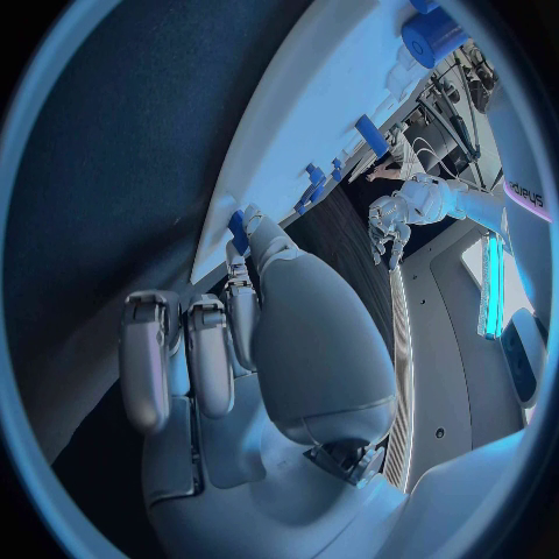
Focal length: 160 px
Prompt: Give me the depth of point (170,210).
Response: 7.2 cm.

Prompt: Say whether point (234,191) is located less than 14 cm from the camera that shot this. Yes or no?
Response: Yes.

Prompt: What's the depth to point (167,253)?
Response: 9.6 cm.

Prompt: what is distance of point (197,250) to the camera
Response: 13.1 cm.

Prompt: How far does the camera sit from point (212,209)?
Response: 9.9 cm.

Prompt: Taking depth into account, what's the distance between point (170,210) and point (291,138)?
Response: 7.4 cm.

